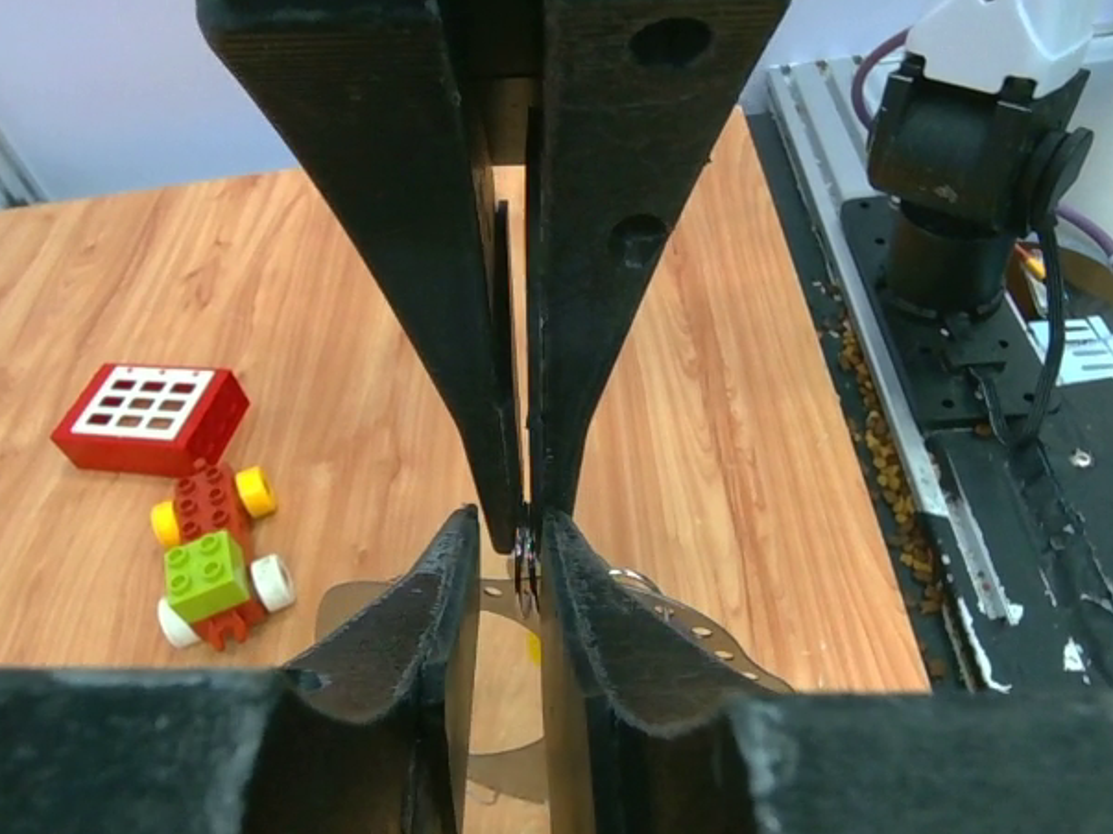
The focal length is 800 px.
open gripper how much for the block at pixel x=207, y=574, in centimeters?
Answer: 3.6
Guess how far the white grid at pixel x=148, y=397 is from the lens. Measure in centimeters.
Answer: 48.2
Depth estimate for the block at pixel x=207, y=574, please. Measure in centimeters.
Answer: 37.0
